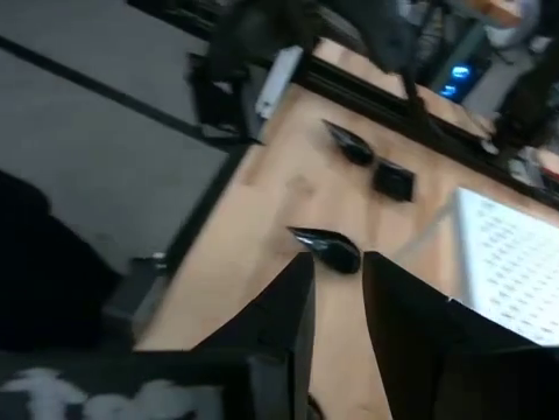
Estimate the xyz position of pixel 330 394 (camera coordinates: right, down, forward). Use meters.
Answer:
(0.044, 0.159, 0.326)

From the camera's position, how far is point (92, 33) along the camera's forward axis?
177.7 cm

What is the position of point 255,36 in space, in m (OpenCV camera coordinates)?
(-0.015, -0.116, 0.257)

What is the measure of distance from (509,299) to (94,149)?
1431 millimetres

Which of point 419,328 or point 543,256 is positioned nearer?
point 419,328

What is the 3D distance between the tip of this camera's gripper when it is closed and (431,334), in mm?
44

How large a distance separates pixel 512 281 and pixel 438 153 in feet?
1.24

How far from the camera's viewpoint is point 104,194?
1300 mm

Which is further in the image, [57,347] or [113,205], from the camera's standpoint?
[113,205]

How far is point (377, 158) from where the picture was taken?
53.3cm

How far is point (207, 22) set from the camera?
58.6cm

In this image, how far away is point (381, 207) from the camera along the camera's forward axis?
1.587 feet

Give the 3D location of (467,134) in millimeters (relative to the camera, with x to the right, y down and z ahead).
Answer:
(316, -126, 611)

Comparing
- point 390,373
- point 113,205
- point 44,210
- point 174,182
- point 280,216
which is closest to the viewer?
point 390,373

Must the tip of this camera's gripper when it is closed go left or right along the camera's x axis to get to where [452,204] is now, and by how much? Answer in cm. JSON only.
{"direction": "right", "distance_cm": 12.5}

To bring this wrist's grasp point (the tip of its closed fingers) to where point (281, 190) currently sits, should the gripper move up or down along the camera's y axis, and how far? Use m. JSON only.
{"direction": "up", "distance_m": 0.041}

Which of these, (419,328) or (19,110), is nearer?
(419,328)

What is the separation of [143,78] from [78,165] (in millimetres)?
554

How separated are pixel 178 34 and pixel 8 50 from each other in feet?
2.39

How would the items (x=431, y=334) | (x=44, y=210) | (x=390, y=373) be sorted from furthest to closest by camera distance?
(x=44, y=210), (x=390, y=373), (x=431, y=334)

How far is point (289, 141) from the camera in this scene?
507 millimetres

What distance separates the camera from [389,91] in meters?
0.62

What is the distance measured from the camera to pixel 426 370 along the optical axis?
68mm

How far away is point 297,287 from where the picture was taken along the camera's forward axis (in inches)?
3.27

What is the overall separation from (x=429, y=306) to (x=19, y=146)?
154.6 centimetres

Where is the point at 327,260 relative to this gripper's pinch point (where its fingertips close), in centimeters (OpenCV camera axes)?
(3.1, 3.5, 29.0)

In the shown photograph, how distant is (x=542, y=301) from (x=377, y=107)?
1.343 ft
